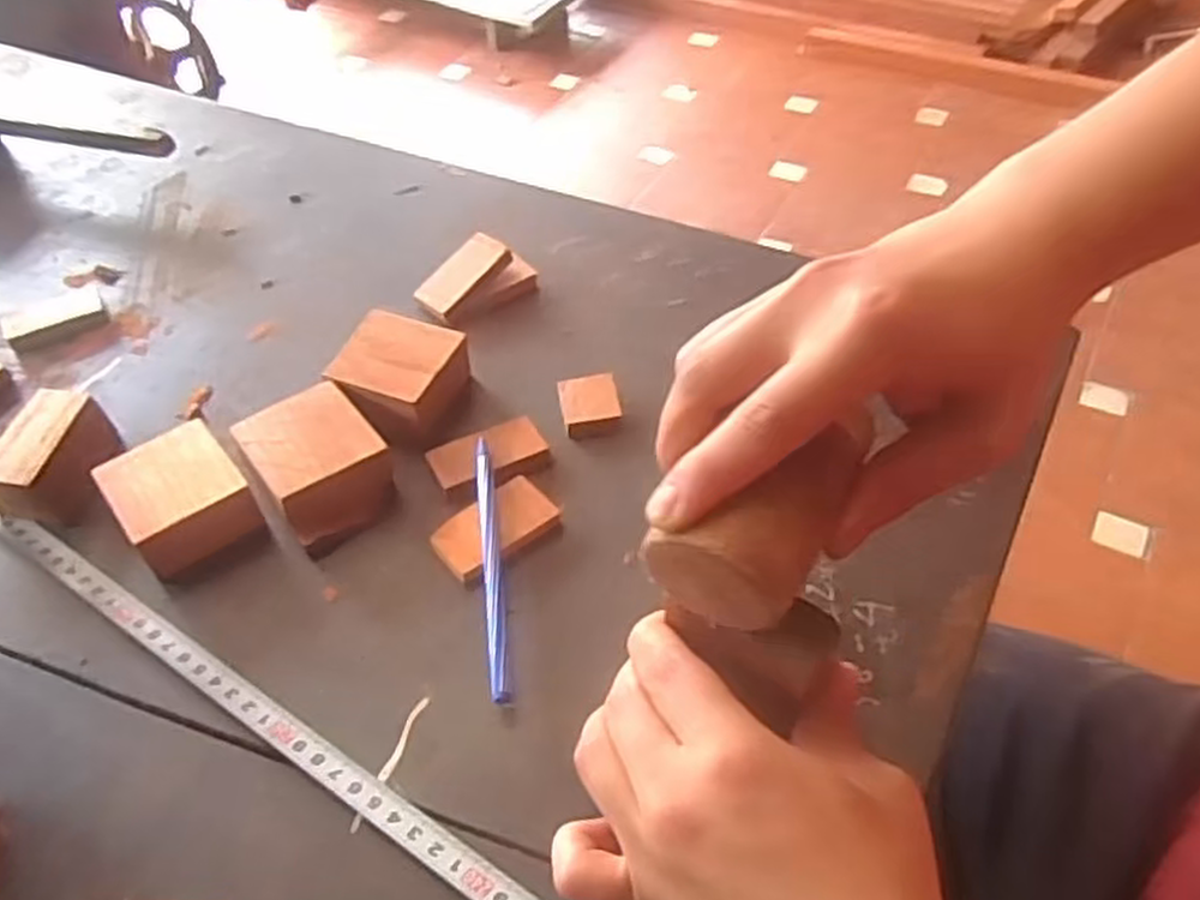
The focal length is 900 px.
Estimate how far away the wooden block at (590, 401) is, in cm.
45.6
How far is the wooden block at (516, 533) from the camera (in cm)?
41.0
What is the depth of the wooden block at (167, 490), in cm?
42.0
